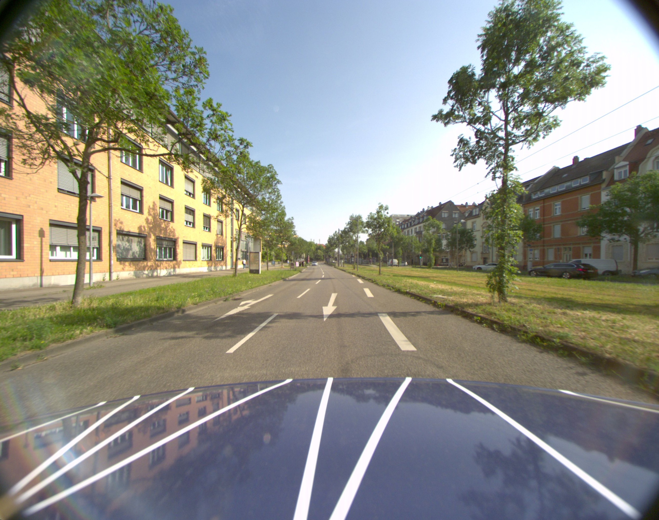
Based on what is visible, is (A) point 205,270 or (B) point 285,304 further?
(A) point 205,270

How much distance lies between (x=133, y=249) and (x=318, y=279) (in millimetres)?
13931

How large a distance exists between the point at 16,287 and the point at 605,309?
22444mm

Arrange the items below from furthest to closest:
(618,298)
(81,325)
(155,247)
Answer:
(155,247) → (618,298) → (81,325)

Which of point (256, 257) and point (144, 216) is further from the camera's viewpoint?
point (256, 257)

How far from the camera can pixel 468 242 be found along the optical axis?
4436 cm

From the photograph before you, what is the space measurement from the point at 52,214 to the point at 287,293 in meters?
12.3

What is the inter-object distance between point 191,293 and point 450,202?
79253mm

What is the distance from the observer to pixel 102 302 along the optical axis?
823 cm

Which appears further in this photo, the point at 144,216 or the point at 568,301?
the point at 144,216

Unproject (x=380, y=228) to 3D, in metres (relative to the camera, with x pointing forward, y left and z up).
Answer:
(18.94, -4.09, 2.79)

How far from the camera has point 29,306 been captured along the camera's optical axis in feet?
24.9

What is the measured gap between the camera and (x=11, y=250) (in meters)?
10.3

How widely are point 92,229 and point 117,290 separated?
5.26 m

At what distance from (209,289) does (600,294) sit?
18185mm

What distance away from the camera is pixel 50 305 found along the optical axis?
785 centimetres

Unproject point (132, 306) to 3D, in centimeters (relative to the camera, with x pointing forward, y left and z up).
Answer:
(754, 648, -142)

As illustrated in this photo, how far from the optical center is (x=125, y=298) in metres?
9.09

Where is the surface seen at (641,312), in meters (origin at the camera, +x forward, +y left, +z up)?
(6.82, -9.16, -1.48)

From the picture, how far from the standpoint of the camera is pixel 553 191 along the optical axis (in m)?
37.4

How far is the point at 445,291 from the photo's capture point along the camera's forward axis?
1103cm

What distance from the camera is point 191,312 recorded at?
761 cm

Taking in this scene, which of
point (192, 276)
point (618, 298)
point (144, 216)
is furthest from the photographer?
point (192, 276)
